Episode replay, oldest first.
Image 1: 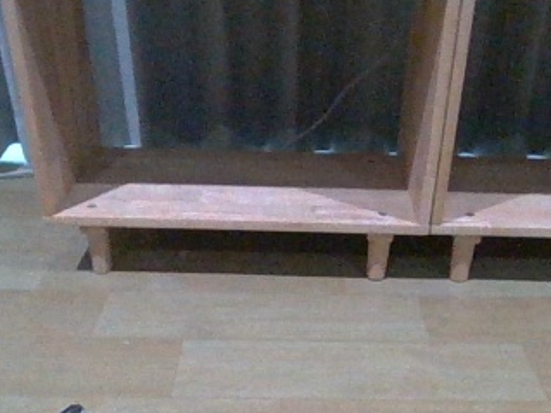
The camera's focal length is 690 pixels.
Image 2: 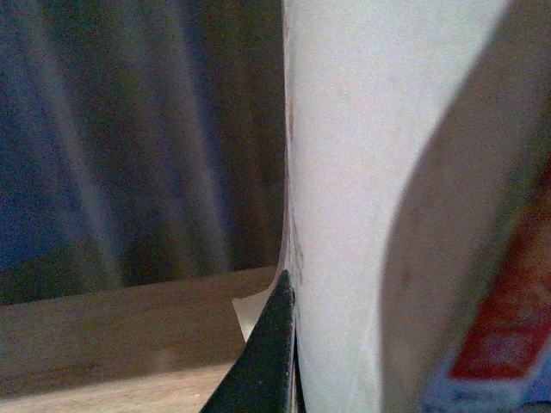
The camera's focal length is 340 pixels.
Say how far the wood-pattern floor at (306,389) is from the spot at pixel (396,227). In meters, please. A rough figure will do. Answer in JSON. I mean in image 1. {"result_m": 0.33}
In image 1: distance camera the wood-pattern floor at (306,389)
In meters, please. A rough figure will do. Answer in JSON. {"result_m": 0.92}
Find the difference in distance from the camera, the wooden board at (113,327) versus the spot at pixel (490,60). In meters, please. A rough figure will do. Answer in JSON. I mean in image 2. {"result_m": 0.25}
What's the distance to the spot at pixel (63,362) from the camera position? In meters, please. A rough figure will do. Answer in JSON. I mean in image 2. {"result_m": 0.27}
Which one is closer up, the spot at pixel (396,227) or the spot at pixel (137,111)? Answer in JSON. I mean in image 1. {"result": "spot at pixel (396,227)"}
